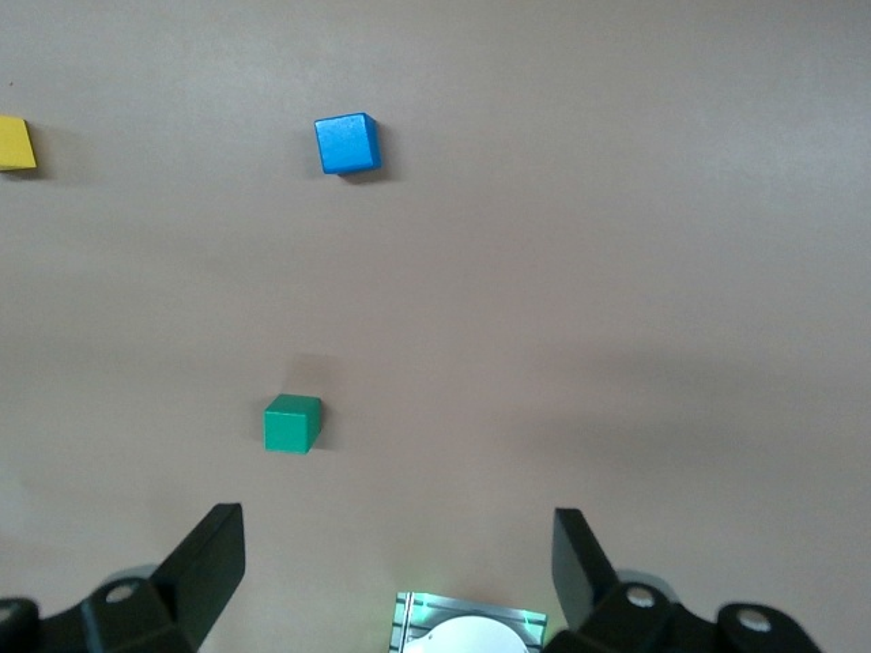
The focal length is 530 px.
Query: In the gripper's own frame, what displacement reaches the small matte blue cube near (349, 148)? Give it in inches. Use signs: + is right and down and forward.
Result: -2.8, -7.5, 14.1
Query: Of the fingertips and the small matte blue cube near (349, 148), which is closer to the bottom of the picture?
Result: the fingertips
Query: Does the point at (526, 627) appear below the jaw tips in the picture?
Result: yes
